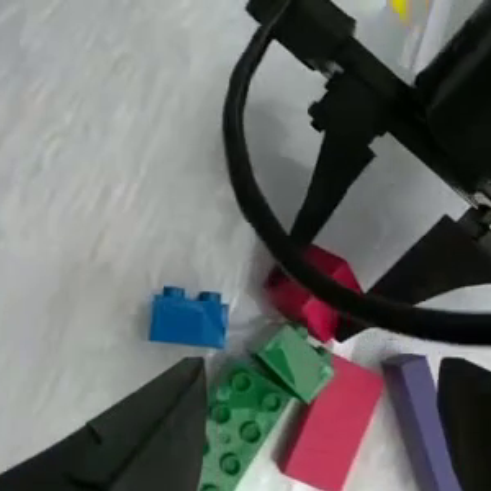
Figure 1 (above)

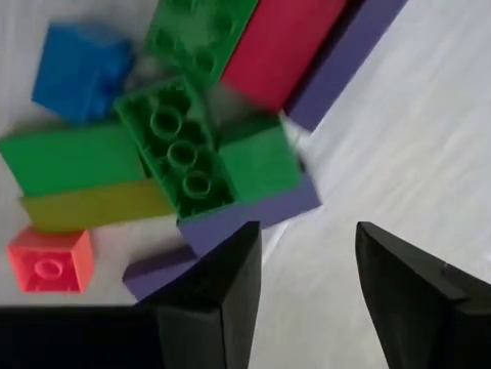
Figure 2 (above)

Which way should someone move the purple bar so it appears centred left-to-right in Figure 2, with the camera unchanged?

Left

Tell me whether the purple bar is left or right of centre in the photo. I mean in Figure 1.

Right

